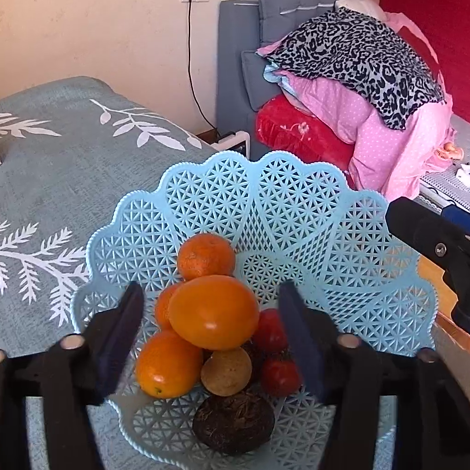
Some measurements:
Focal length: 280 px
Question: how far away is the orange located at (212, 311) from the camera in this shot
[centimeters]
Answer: Approximately 11.6 cm.

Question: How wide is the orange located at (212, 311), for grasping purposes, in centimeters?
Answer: Approximately 4.1 cm.

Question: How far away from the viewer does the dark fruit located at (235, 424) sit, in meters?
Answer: Approximately 0.104 m.

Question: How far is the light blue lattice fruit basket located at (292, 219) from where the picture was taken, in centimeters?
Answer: Approximately 22.1 cm.

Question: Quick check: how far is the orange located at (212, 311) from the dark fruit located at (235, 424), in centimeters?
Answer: Approximately 5.8 cm.

